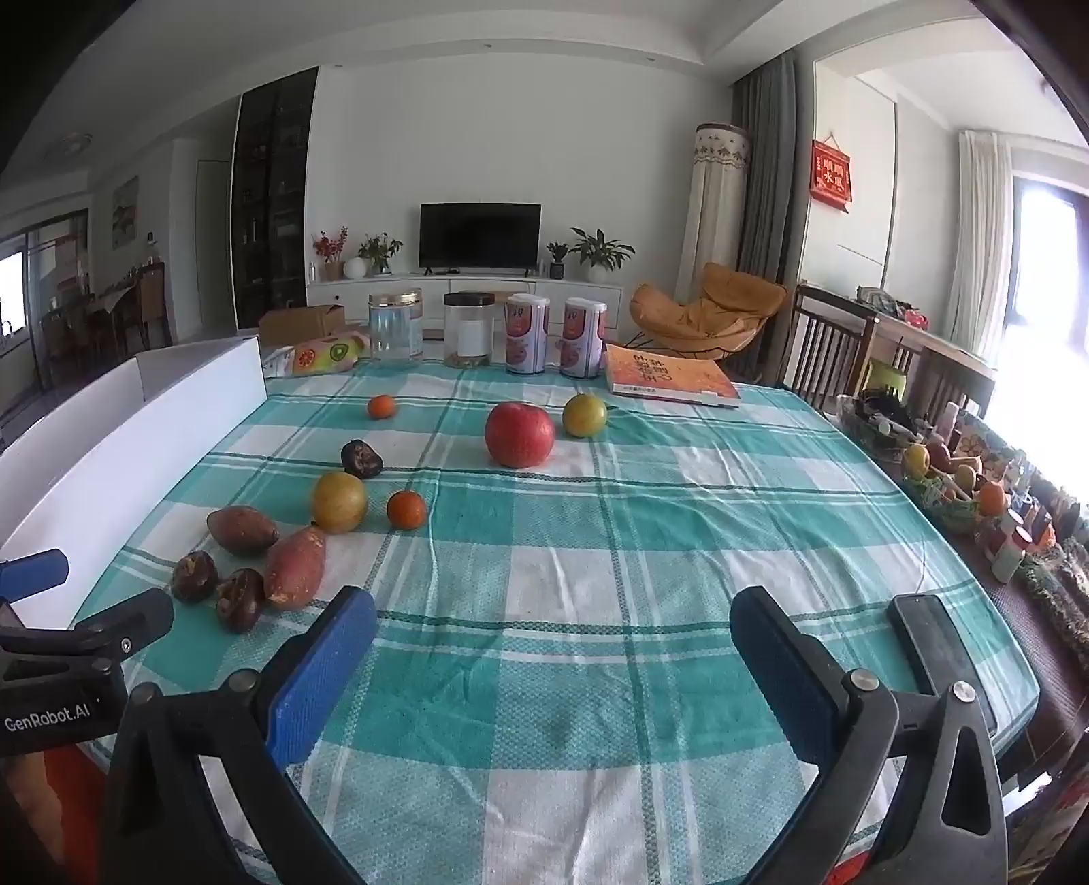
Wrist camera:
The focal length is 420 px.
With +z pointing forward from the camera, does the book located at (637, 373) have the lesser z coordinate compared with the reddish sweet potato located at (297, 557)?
No.
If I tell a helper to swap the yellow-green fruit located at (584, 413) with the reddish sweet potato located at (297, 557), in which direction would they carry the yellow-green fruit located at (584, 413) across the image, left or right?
Left.
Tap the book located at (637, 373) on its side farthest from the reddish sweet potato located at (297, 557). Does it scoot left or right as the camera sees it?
Left.
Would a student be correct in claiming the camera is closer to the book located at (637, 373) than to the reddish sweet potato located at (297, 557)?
No.
